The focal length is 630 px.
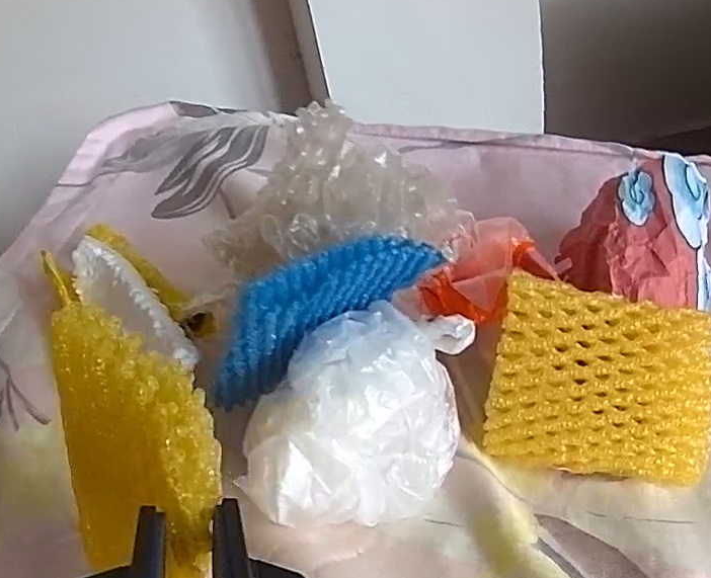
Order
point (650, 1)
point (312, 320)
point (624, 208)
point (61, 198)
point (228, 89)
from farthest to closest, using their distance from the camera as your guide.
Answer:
point (650, 1)
point (228, 89)
point (61, 198)
point (624, 208)
point (312, 320)

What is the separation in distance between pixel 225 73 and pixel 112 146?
35.3 cm

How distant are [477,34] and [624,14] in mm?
517

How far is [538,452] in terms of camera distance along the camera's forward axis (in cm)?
18.5

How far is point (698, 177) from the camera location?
22.7 cm

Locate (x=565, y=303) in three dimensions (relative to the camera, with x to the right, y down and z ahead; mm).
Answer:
(67, 3, 189)

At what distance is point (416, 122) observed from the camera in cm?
69.7

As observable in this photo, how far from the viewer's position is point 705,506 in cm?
17.3

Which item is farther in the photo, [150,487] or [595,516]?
[595,516]

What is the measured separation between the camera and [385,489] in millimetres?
166

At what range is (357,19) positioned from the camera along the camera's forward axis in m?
0.604

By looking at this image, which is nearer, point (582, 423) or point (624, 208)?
point (582, 423)

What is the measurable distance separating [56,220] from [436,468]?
269mm

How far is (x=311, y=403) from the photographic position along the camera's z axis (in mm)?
157

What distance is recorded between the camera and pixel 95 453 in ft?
0.412

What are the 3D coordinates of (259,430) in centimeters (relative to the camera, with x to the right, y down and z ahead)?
(-2.5, 3.8, 16.4)

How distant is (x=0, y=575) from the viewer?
17.0 cm

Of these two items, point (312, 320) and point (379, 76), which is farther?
point (379, 76)

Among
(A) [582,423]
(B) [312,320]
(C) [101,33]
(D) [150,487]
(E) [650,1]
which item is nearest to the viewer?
(D) [150,487]

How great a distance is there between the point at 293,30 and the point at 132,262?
1.752 ft

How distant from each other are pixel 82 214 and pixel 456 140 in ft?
0.693

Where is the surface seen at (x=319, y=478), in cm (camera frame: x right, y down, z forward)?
(-0.8, 4.9, 15.9)

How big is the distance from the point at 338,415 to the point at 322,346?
18 millimetres
